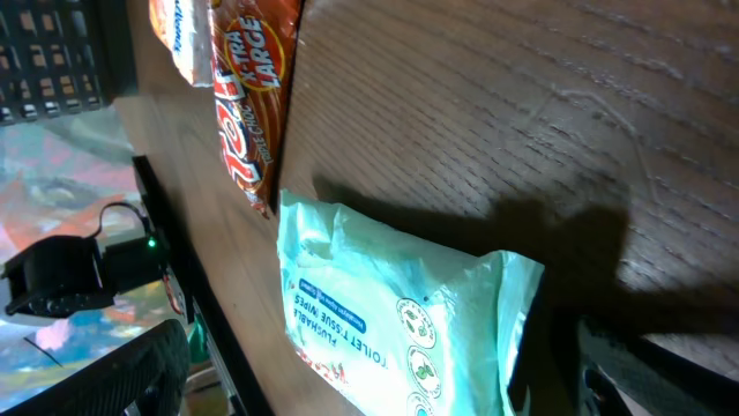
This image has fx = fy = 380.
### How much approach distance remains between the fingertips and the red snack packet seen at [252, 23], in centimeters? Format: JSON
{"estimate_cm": 9.8}

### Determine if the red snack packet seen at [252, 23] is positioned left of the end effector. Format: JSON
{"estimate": true}

